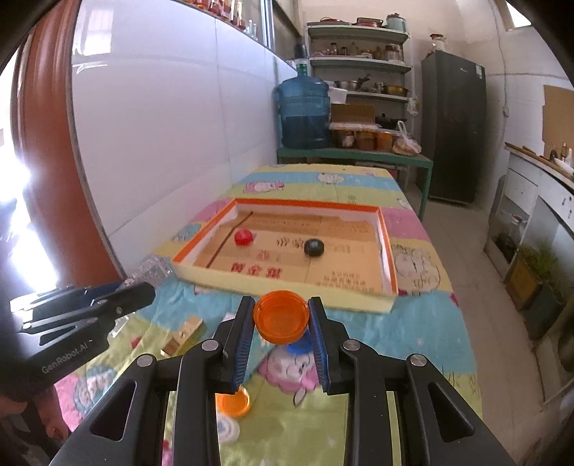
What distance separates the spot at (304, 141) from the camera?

103.6 cm

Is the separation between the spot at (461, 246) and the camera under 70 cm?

Nope

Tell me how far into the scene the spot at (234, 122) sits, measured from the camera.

61.8 cm

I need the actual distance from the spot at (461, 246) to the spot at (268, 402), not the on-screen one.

157.9 cm

